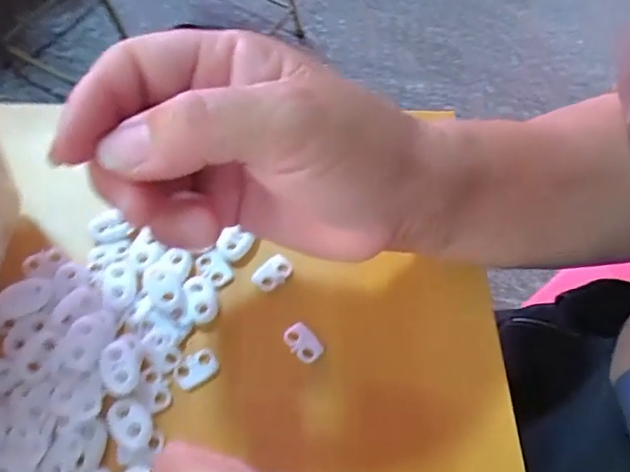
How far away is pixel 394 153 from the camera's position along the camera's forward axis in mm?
179

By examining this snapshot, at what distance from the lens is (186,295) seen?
0.249 meters

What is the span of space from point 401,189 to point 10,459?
0.177 meters

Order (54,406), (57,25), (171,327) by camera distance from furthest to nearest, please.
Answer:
(57,25) > (171,327) > (54,406)

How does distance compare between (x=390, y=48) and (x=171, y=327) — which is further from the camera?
(x=390, y=48)

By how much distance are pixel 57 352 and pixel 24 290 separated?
0.037 meters

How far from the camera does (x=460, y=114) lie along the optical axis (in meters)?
1.071

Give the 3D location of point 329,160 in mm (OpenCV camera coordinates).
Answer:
(4, -23, 166)

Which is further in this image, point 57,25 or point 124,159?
point 57,25

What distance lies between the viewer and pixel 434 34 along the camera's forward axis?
1135mm

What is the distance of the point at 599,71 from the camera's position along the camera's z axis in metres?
1.102

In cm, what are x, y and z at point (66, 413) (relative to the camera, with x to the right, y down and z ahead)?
(-9.7, 7.0, 21.7)

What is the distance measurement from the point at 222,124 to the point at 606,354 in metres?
0.261

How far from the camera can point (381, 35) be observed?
1.187 meters

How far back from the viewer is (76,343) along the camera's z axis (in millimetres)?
227

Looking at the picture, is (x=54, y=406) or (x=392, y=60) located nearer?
(x=54, y=406)

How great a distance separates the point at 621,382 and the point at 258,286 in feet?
0.512

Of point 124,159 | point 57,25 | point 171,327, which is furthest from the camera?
point 57,25

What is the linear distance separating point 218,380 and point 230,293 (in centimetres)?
4.2

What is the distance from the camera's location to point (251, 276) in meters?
0.262

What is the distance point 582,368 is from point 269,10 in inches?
39.90

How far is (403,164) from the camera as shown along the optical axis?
18.3 cm

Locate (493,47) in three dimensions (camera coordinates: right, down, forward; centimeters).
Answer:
(37.4, -39.5, 116.1)
